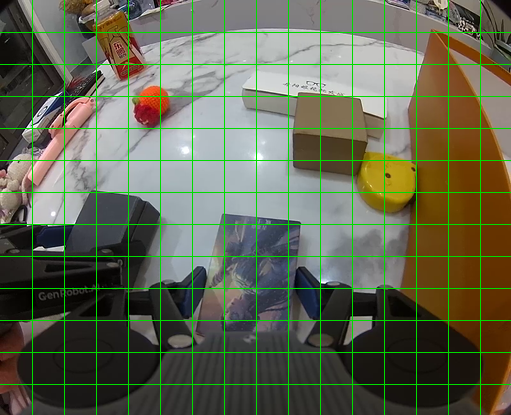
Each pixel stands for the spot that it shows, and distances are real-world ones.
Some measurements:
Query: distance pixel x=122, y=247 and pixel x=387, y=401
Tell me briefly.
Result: Approximately 169 millimetres.
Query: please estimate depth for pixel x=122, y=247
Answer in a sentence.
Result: It's 147 millimetres away.
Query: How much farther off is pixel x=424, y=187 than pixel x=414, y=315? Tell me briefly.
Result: Around 79 millimetres, I think.
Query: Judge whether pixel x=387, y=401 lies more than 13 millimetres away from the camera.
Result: Yes
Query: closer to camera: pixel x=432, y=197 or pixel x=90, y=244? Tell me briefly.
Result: Pixel x=432, y=197, it seems.
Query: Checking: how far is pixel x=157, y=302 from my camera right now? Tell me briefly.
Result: 77 millimetres.
